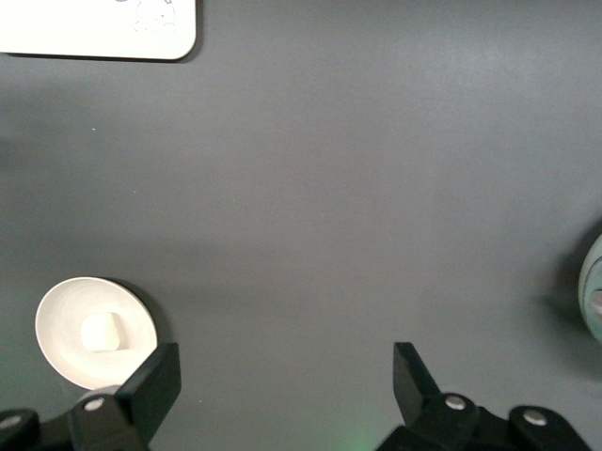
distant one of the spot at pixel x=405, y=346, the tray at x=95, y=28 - the tray at x=95, y=28
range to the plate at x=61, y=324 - 59 cm
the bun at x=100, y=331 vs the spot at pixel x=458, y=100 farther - the bun at x=100, y=331
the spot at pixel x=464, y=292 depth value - 54 cm
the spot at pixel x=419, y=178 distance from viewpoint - 51 cm
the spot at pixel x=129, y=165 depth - 53 cm
